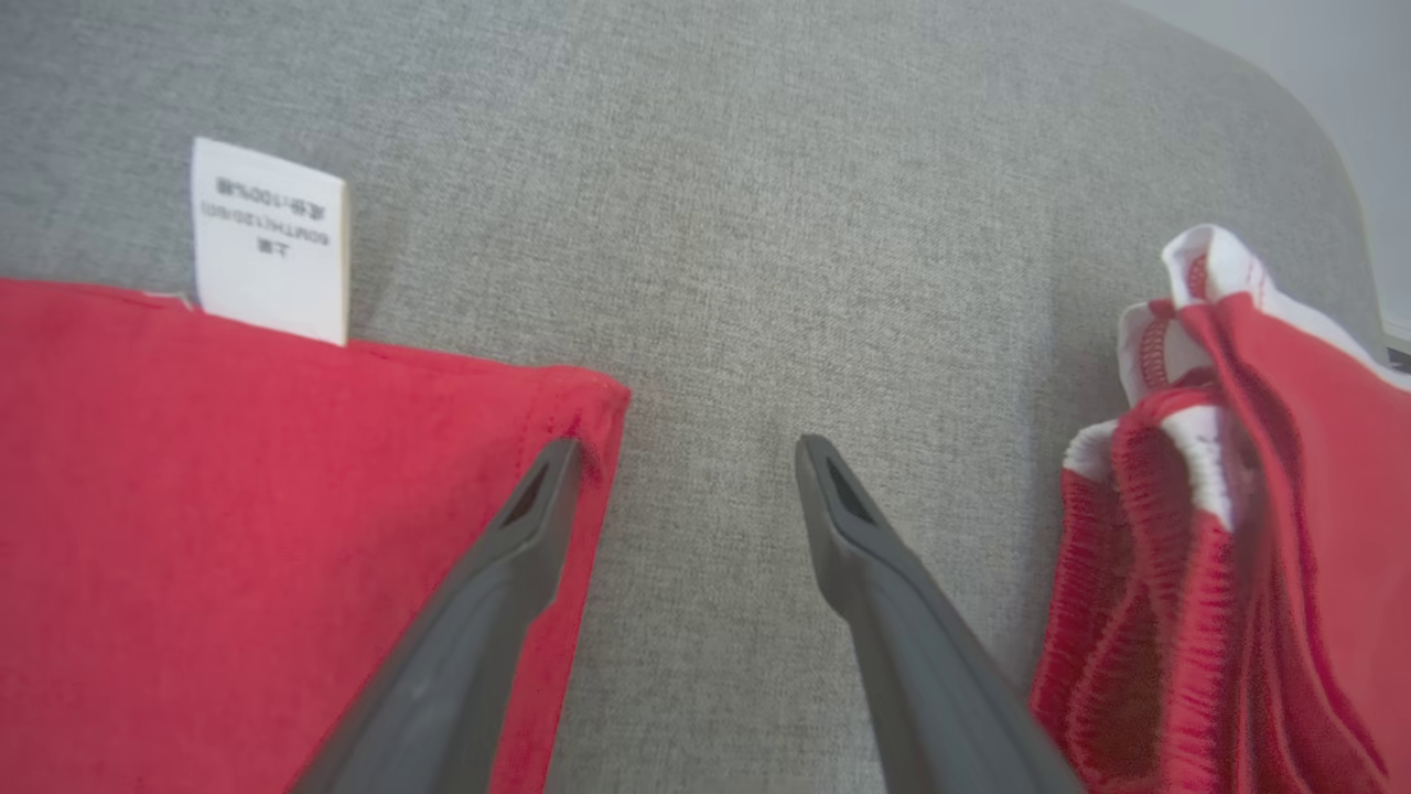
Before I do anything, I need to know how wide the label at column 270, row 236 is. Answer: ~2.8 cm
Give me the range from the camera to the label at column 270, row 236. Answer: ~9.4 cm
